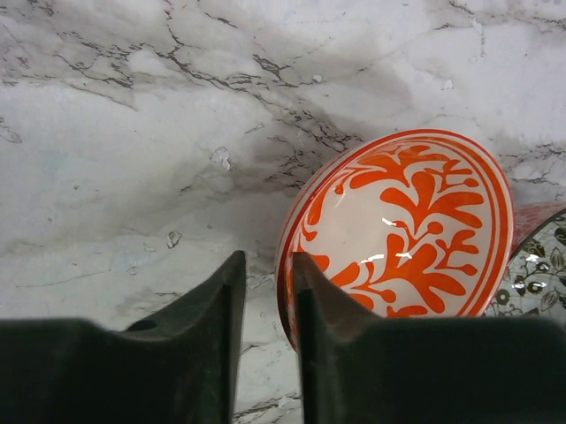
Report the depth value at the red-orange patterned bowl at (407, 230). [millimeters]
Estimated at 187 mm.
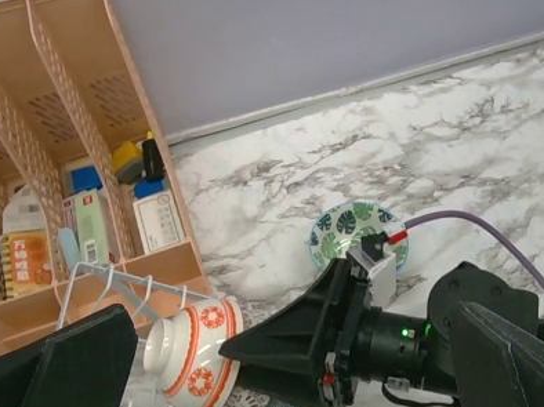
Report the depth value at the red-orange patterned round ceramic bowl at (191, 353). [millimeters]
Estimated at 450 mm.
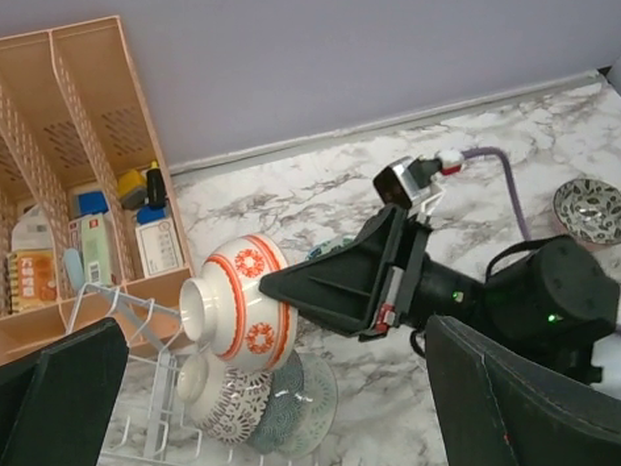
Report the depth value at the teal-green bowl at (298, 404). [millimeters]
Estimated at 492 mm.
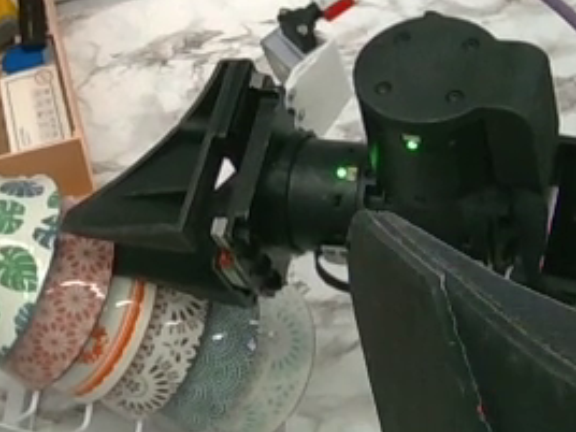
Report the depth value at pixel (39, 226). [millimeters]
Estimated at 437 mm.
